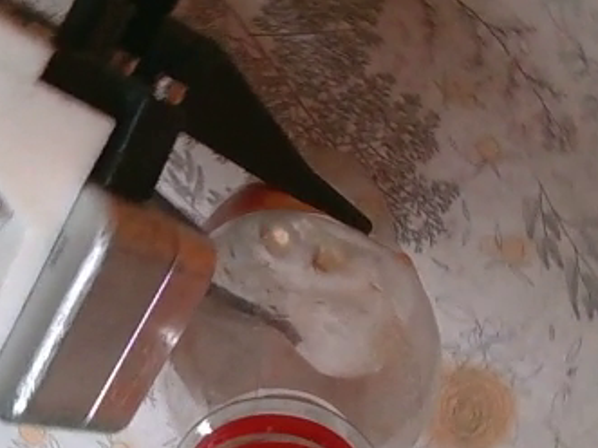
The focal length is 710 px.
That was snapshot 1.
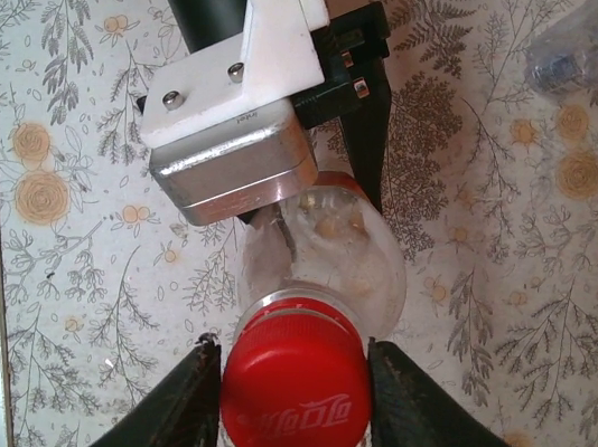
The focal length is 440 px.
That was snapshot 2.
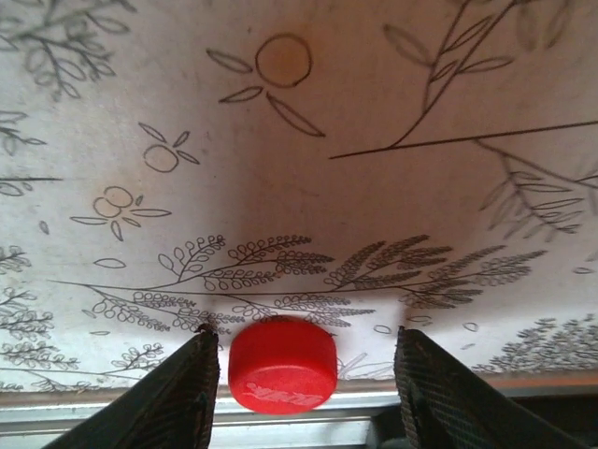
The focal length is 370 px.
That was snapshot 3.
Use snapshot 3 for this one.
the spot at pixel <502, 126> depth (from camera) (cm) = 6
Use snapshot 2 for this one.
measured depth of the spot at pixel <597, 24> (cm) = 26
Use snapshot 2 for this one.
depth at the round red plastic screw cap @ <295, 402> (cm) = 9
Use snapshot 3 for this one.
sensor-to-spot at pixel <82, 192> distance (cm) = 7
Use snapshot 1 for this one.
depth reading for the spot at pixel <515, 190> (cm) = 33
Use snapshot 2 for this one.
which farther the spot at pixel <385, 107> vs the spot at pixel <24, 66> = spot at pixel <24, 66>
